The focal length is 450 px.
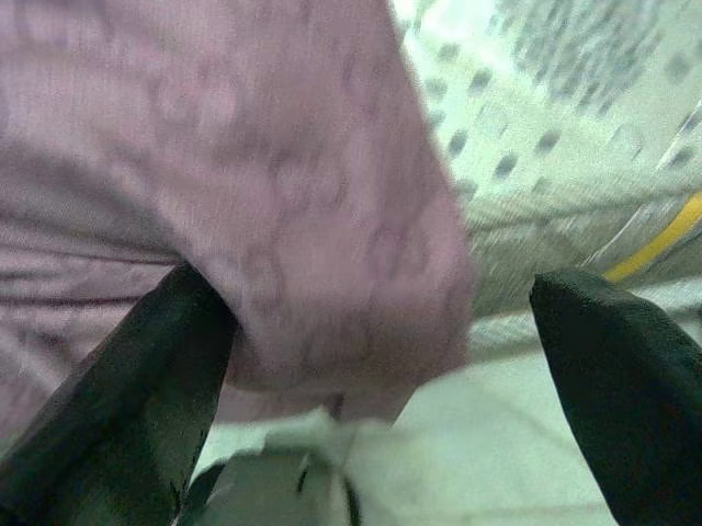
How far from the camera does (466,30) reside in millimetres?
172

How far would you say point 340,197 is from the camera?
3.67 inches

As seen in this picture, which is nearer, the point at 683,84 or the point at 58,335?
the point at 58,335

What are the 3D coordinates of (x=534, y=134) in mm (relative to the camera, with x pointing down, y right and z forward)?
(-48, 70, 166)

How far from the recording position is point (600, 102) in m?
0.170

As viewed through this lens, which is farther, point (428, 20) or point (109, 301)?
point (428, 20)

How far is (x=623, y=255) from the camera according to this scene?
0.179 metres

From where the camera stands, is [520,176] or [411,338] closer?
[411,338]

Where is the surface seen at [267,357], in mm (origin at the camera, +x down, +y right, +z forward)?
(18, -15, 82)

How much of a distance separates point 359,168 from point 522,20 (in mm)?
126

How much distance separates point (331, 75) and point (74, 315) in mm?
79

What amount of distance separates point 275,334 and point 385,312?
23 mm

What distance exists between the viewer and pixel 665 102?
17.1 cm

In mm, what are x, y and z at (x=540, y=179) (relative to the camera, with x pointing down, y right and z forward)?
(-31, 71, 163)

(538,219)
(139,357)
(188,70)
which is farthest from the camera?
(538,219)

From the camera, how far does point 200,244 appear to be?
72 millimetres

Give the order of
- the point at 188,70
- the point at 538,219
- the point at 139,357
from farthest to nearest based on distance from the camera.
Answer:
the point at 538,219, the point at 188,70, the point at 139,357

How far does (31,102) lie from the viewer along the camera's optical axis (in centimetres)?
7.7

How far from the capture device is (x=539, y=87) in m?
0.170

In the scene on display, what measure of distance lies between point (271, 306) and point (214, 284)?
10 mm

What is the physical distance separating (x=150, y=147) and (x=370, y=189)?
4.5cm

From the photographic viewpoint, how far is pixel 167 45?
83mm
